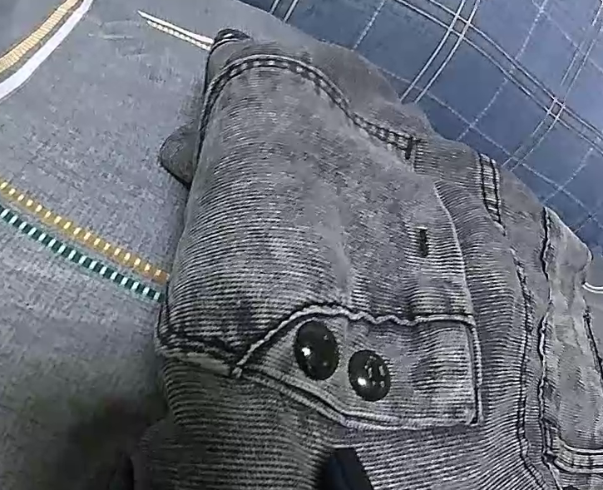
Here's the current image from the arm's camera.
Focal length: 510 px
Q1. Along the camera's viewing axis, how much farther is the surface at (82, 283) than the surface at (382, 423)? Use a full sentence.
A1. The distance from the camera to the surface at (82, 283) minus the distance to the surface at (382, 423) comes out to 0.033 m.

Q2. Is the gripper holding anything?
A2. No grip on anything can be seen, though a dark tip at the bottom edge is close to the grey garment.

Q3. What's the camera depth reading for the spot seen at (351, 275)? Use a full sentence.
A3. Along the camera's viewing axis, the spot seen at (351, 275) is 0.148 m out.

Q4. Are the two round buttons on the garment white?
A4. No, they're black

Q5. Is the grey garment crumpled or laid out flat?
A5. Crumpled

